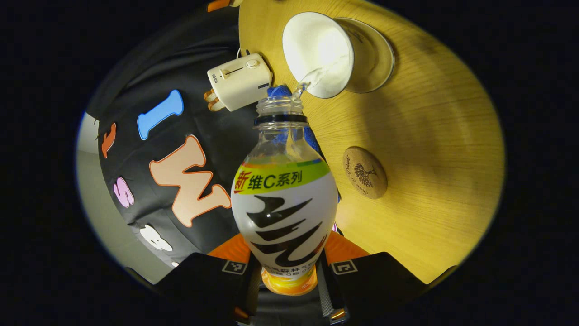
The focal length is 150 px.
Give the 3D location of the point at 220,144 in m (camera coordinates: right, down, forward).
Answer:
(-0.328, -0.110, 0.617)

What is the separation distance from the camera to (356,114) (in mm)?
200

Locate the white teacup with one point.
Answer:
[319,52]

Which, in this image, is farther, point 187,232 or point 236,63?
point 187,232

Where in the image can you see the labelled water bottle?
(284, 203)

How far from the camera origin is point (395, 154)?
167 millimetres

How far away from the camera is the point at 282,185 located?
0.237ft

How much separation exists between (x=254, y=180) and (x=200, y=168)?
0.65 meters

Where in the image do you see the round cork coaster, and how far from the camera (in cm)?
(364, 172), 25.0 cm

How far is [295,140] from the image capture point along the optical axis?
9.3cm

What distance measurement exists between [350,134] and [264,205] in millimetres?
229

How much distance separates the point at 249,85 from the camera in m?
0.40

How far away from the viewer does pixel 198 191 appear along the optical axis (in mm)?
590

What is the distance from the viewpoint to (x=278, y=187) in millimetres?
72

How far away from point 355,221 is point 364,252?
411 millimetres

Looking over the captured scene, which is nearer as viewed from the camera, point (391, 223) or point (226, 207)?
point (391, 223)

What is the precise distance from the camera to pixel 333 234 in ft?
0.36

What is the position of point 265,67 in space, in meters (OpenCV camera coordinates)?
(-0.078, -0.348, 0.352)

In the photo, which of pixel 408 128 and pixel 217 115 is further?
pixel 217 115

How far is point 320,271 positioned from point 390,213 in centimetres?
24.6
